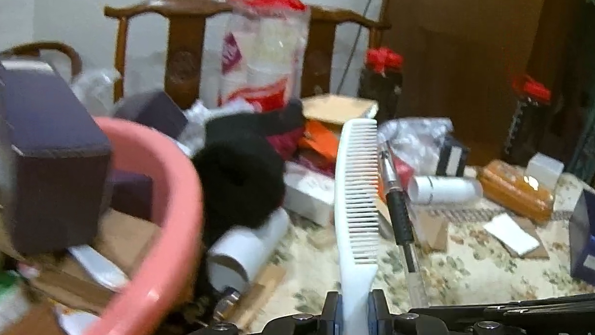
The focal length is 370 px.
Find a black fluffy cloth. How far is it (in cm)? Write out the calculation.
Pixel: (239, 171)
Endpoints: (234, 136), (247, 227)
Span in the image = √((247 − 234)² + (227 − 136)²) = 92 px
Real span ≈ 7.7 cm
Depth = focal length × real span / span in the image = 370 × 7.7 / 92 = 31.0 cm
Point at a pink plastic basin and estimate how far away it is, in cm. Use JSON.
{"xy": [130, 318], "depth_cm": 12.8}
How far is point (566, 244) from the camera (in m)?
0.448
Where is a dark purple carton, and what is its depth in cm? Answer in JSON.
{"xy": [51, 153], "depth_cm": 12.5}
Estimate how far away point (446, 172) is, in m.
0.556
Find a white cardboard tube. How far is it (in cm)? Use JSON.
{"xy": [425, 191], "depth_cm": 45.8}
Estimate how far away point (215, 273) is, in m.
0.274
